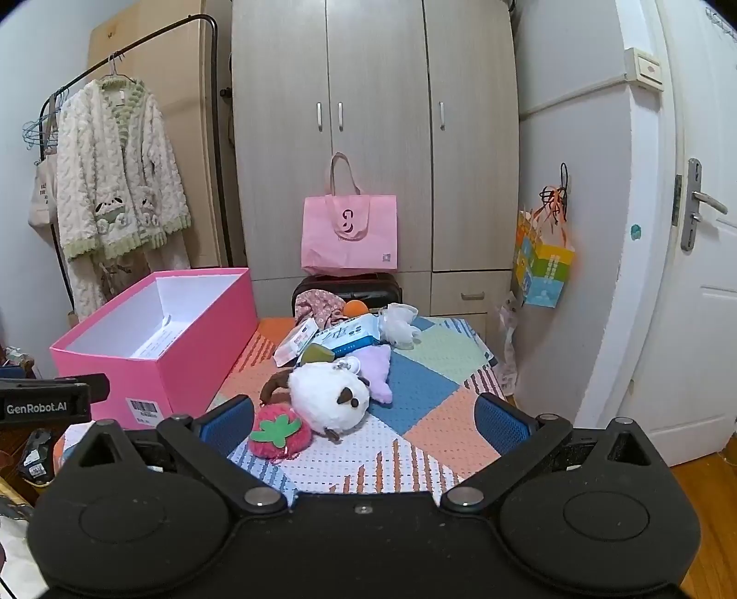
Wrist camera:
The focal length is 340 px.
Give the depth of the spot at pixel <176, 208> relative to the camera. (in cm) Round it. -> 112 centimetres
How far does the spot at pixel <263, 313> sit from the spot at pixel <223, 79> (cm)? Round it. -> 107 centimetres
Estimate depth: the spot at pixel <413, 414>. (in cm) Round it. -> 38 centimetres
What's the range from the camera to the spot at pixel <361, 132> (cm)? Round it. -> 107 centimetres
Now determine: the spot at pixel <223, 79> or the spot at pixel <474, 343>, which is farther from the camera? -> The spot at pixel <223, 79>
